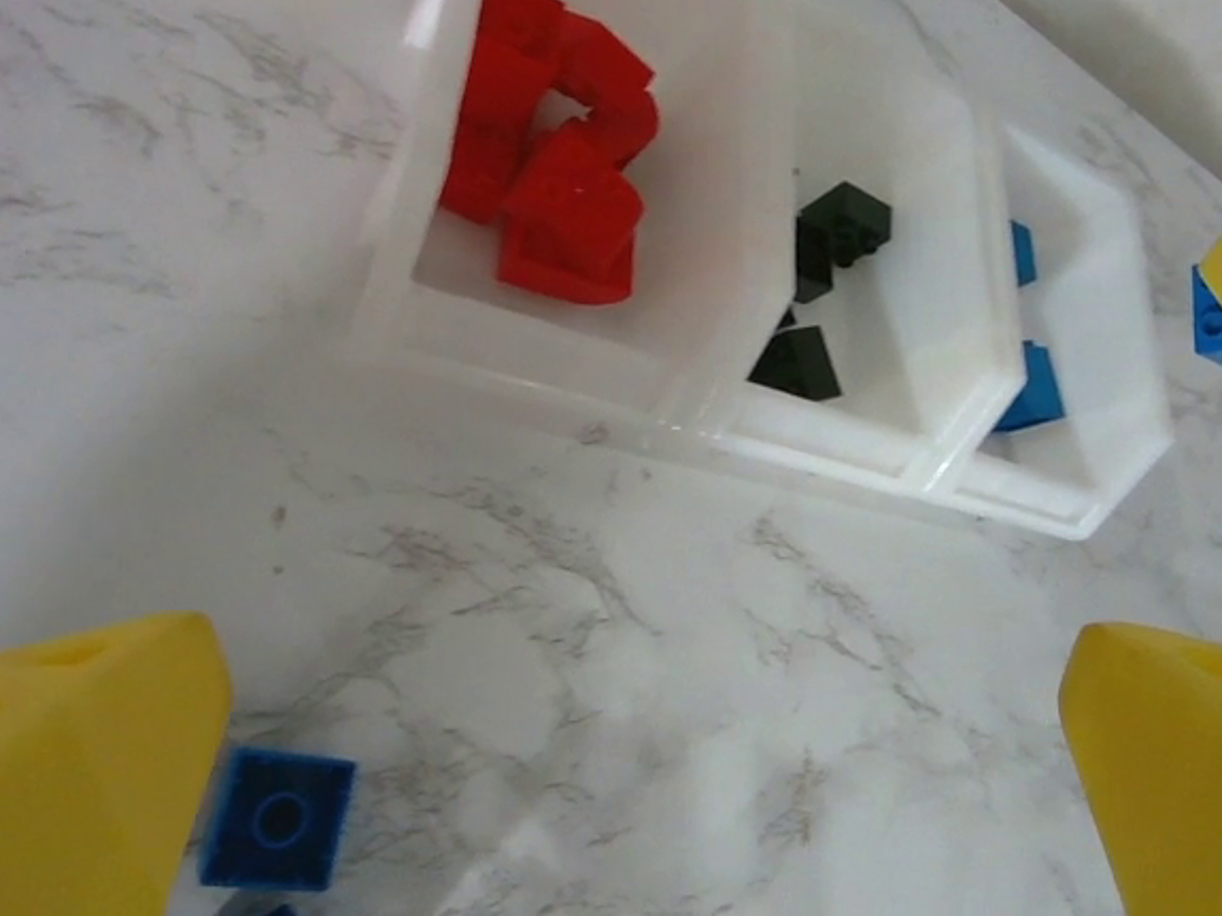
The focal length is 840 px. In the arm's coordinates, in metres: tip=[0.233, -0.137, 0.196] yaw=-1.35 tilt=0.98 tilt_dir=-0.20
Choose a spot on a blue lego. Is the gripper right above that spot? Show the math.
Blue lego: pixel (277, 825)
Spot straight below the gripper: (312, 677)
Offset right in the image ≈ -0.007 m
Offset up in the image ≈ -0.037 m
Image right, in the arm's axes = (cos(yaw), sin(yaw)) = (cos(-1.35), sin(-1.35)) = (0.219, -0.976)
Image up, in the arm's axes = (-sin(yaw), cos(yaw)) = (0.976, 0.219)
Move = offset right * image right + offset up * image up = -0.007 * (0.219, -0.976) + (-0.037) * (0.976, 0.219) = (-0.038, -0.001) m
Target = tip + move = (0.233, -0.137) + (-0.038, -0.001) = (0.195, -0.138) m
Distance to move = sqrt((-0.038)^2 + (-0.001)^2) = 0.038 m
Lined up (within 0.02 m)? 0.038 >= 0.02, so no
